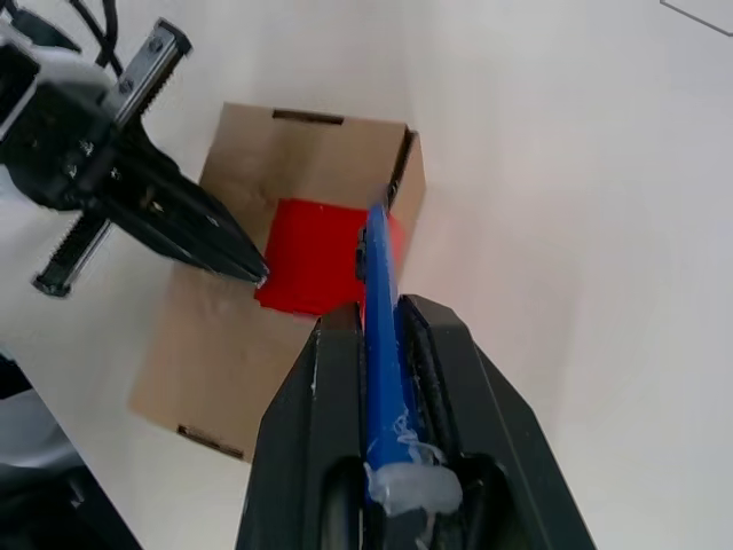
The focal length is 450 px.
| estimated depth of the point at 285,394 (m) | 0.068 |
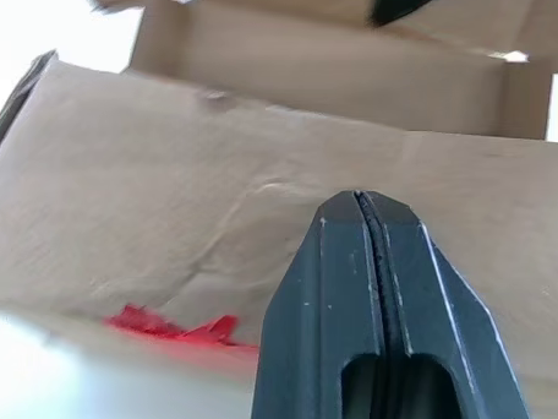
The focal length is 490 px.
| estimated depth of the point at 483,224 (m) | 0.105 |
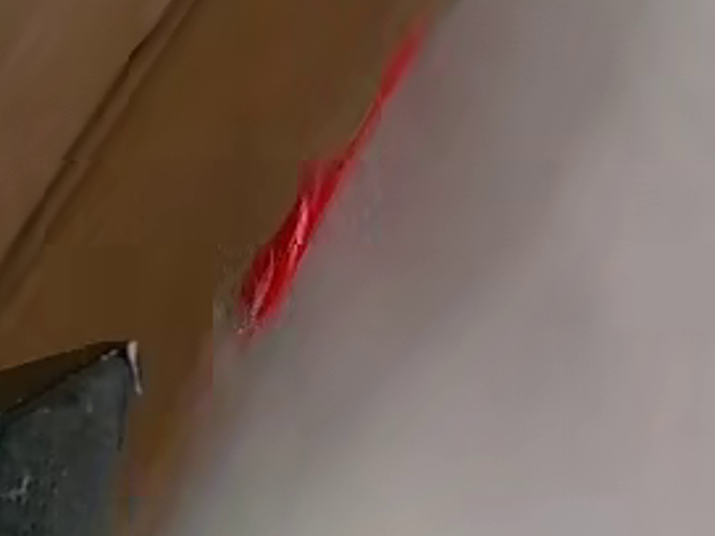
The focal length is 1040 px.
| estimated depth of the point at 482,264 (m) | 0.176 |
